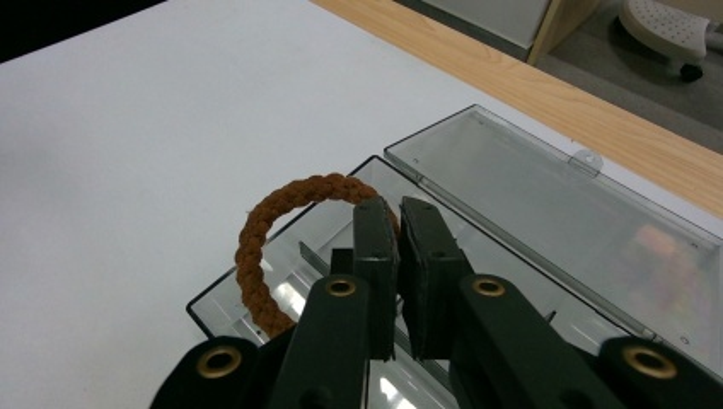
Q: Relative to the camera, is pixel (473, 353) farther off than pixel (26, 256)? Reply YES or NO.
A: NO
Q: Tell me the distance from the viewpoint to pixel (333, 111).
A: Depth: 294 millimetres.
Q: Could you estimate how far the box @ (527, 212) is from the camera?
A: About 241 millimetres.
